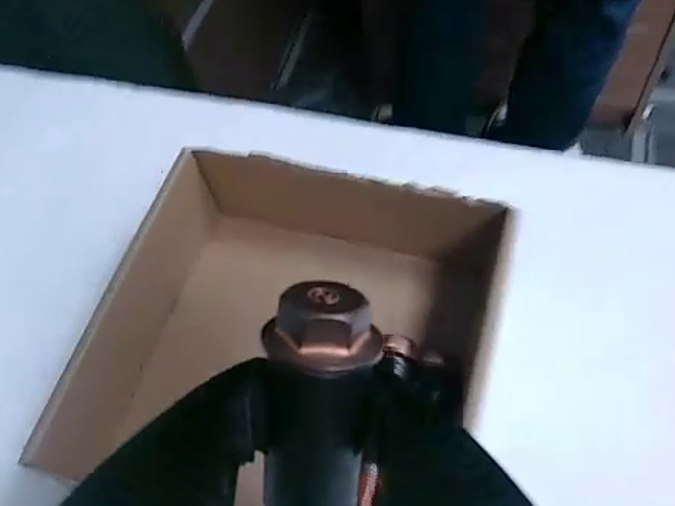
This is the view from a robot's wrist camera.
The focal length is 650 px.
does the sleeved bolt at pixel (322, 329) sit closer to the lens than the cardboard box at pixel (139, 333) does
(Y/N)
Y
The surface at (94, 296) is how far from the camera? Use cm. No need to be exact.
approximately 33cm
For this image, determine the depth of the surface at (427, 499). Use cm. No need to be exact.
approximately 9cm
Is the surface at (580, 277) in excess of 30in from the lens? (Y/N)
N
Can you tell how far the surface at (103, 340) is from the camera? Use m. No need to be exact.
approximately 0.28m
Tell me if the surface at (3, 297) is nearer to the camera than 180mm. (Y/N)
N
